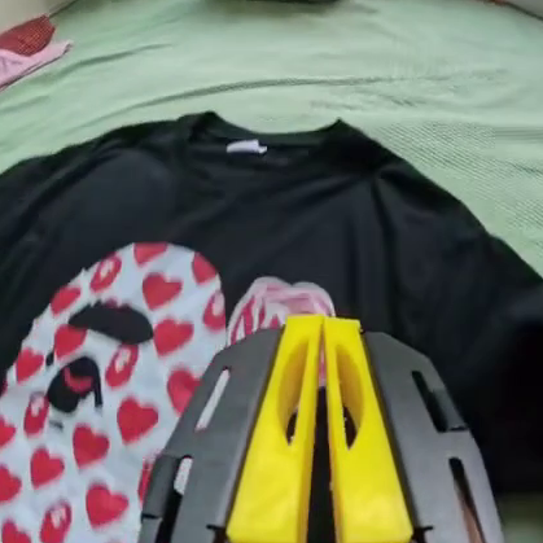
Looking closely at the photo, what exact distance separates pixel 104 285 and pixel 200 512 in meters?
0.273

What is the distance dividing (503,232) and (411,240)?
0.295 ft

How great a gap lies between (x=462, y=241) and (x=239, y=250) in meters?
0.169

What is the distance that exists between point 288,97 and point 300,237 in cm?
22.3

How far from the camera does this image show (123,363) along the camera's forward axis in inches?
9.95

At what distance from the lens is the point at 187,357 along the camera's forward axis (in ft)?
0.809

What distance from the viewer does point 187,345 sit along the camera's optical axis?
252 mm

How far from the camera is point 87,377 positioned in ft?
0.823

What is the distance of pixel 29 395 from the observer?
25.1 centimetres

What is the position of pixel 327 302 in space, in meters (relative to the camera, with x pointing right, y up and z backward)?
(0.038, -0.021, -0.246)

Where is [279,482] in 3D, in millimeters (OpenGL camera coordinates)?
(0, -40, -62)

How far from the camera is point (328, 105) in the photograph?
0.394 meters

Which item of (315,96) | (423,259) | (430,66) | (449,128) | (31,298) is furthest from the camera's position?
(430,66)

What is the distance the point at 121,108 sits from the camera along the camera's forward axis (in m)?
0.458

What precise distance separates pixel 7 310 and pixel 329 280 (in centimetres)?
29.8

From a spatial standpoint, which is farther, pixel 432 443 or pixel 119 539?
pixel 119 539

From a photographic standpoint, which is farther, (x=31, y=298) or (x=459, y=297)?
(x=31, y=298)

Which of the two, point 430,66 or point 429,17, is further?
point 429,17

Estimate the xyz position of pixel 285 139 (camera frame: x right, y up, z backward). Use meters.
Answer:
(0.012, 0.135, -0.362)

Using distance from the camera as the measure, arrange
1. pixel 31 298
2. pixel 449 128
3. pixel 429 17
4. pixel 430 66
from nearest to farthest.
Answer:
pixel 31 298 < pixel 449 128 < pixel 430 66 < pixel 429 17

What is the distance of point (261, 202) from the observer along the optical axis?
315 millimetres

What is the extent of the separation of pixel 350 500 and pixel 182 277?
0.247 metres

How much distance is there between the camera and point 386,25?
0.579 m
